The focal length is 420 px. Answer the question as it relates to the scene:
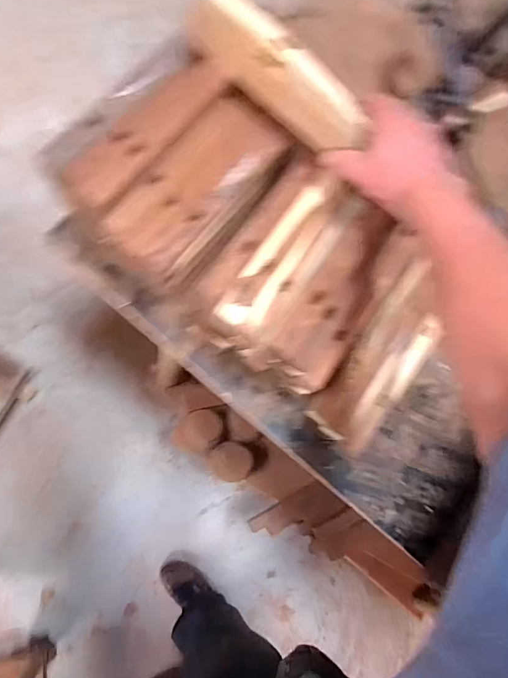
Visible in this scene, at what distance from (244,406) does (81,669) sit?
969mm

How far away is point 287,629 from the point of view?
3.634 feet

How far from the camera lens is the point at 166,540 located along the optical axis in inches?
45.31

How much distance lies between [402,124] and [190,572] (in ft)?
3.648

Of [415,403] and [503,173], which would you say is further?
[503,173]

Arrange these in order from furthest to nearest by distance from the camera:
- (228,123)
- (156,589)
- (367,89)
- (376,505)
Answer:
(156,589) → (367,89) → (376,505) → (228,123)

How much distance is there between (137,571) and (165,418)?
0.452 meters

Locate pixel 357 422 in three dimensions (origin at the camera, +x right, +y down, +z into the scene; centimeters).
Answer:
(14.5, 12.9, 60.8)

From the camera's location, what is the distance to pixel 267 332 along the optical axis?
483mm

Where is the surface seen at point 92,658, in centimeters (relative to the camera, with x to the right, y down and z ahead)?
(-44.2, 87.5, 98.6)

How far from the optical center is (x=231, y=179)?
523 mm

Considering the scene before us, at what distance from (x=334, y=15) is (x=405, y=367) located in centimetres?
64.3

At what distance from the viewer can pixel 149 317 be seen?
2.042 feet

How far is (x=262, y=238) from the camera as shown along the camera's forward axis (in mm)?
516

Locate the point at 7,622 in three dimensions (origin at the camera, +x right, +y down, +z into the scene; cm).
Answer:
(-65.3, 75.3, 95.6)

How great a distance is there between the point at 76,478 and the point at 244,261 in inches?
38.38

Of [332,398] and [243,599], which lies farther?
[243,599]

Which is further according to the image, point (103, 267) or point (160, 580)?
point (160, 580)

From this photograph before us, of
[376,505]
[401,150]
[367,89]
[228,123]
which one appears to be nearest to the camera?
[401,150]

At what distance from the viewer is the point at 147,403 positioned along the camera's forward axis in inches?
49.37

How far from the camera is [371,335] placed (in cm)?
64.7

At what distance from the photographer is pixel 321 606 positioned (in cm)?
113.8

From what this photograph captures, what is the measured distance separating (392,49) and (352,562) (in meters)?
1.141
